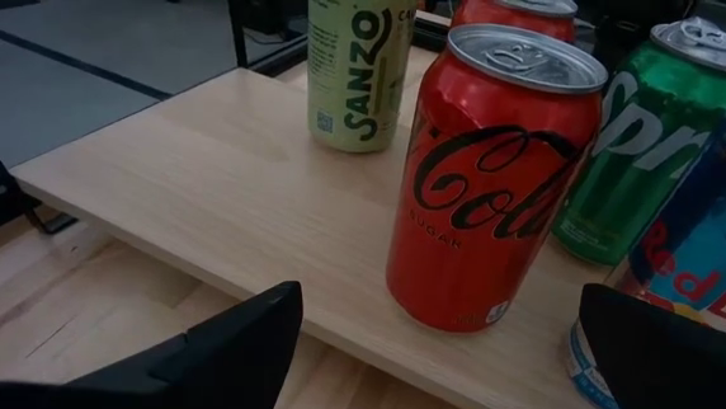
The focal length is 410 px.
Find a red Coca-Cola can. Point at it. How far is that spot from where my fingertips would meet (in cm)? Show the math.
Where the fingertips would meet: at (447, 304), depth ≈ 11.0 cm
Red Coca-Cola can: at (489, 178), depth ≈ 13.4 cm
Ahead = object depth - fingertip depth = 13.4 - 11.0 = 2.4 cm
Right of the fingertips ≈ 1.6 cm
Down from the fingertips ≈ -3.7 cm
Straight-line distance = √(ahead² + right² + down²) = √(2.4² + 1.6² + (-3.7)²) = 4.7 cm
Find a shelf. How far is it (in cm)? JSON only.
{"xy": [191, 191], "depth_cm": 24.5}
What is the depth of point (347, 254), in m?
0.228
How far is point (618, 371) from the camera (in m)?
0.091
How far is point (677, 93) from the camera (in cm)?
17.8
